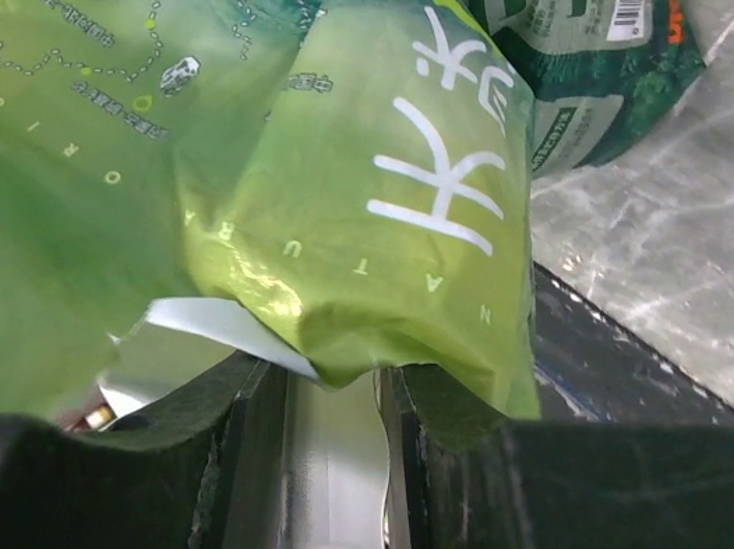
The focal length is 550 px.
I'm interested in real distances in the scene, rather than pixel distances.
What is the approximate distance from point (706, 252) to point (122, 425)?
0.731ft

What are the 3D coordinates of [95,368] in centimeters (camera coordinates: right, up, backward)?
(-6.6, -2.3, -13.2)

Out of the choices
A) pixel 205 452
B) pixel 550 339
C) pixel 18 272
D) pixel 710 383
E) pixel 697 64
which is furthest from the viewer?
pixel 550 339

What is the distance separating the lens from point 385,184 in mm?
112

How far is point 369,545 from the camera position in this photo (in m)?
0.113

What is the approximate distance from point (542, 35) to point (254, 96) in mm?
84

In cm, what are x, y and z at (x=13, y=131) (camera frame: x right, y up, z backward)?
(-9.8, 4.0, -14.8)

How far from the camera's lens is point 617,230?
24.4 cm

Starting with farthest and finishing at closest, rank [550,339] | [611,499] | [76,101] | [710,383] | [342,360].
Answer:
[550,339]
[710,383]
[76,101]
[342,360]
[611,499]

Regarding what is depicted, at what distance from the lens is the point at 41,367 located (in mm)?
126

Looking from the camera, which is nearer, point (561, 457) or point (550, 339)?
point (561, 457)

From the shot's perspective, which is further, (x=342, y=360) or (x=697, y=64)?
(x=697, y=64)

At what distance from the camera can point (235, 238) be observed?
0.107 m

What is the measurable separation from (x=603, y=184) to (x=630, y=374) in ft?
0.334

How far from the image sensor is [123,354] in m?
0.134

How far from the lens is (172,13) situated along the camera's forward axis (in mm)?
167

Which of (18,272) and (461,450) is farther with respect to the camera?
(18,272)

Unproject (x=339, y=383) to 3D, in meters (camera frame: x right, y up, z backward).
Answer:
(-0.005, -0.022, -0.111)

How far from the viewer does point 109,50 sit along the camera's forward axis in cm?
16.2

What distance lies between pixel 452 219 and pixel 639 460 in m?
0.083

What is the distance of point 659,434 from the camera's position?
0.112 feet

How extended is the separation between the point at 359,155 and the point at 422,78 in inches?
0.89

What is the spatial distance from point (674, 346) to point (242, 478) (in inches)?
9.21
